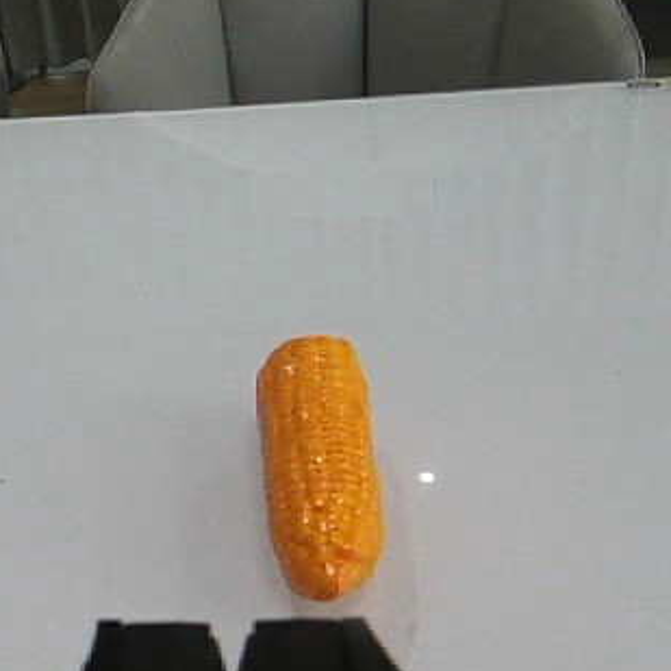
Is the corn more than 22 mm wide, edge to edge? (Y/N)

Y

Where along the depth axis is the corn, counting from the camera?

363 mm

